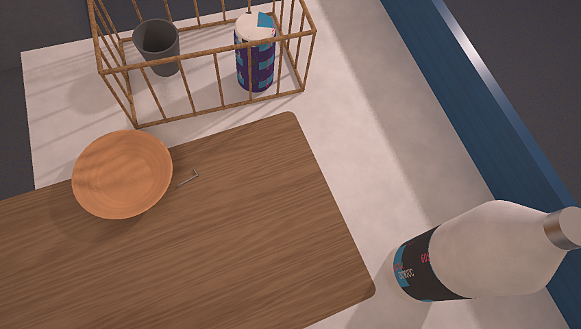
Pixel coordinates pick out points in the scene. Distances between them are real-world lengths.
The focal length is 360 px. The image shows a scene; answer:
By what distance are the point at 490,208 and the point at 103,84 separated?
24.47 inches

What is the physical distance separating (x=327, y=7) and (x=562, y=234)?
62.5 centimetres

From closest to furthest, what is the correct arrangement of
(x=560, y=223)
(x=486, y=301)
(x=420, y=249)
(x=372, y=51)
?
(x=560, y=223)
(x=420, y=249)
(x=486, y=301)
(x=372, y=51)

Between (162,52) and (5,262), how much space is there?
14.99 inches

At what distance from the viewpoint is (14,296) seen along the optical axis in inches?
19.41

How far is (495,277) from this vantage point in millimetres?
317

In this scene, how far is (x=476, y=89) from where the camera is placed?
581 millimetres

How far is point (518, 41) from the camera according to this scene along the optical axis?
203.7cm

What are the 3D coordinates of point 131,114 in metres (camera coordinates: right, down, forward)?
(-0.268, -0.084, 0.607)

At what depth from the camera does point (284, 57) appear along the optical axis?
68.9 cm

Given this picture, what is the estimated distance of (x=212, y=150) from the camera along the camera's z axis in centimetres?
60.1

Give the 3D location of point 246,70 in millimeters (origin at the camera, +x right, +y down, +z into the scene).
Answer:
(-73, -154, 593)

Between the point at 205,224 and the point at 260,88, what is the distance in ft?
0.831

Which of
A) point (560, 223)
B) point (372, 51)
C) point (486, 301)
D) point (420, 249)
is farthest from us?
point (372, 51)

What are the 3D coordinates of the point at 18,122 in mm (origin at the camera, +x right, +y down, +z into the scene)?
(-1204, -187, 1593)

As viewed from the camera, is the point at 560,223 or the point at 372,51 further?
the point at 372,51

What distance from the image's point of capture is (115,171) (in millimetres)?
569

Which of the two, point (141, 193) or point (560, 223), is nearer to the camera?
point (560, 223)

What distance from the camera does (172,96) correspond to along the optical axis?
0.635 meters

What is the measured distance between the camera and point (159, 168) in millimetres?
571

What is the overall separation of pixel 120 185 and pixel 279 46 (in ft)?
1.258

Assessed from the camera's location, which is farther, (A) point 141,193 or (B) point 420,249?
(A) point 141,193

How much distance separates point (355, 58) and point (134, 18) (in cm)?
159.4
